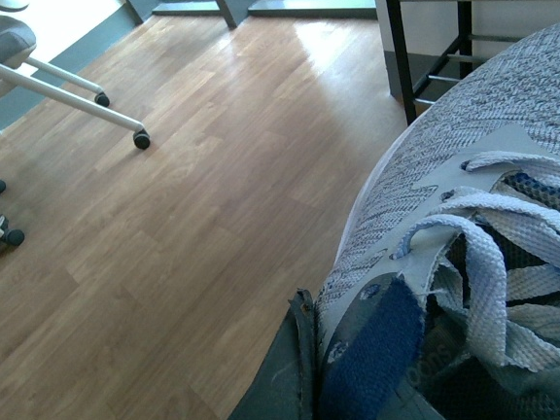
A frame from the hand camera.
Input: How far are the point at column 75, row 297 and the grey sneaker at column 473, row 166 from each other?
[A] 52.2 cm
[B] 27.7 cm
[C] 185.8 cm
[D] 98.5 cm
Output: D
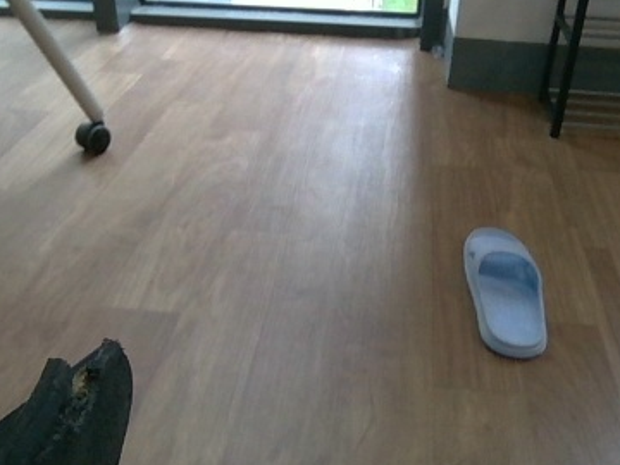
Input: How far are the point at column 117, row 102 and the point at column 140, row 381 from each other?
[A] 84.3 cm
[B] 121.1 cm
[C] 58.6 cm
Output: A
